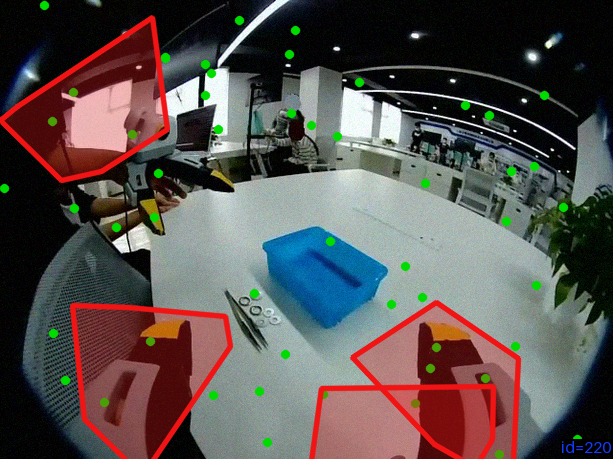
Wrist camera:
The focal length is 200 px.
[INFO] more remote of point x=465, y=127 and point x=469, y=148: Point x=465, y=127
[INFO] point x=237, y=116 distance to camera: 362.2 cm
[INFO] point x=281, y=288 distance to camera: 31.0 cm
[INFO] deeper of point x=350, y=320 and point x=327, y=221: Point x=327, y=221
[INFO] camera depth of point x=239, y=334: 22.7 cm
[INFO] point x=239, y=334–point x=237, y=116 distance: 454.0 cm
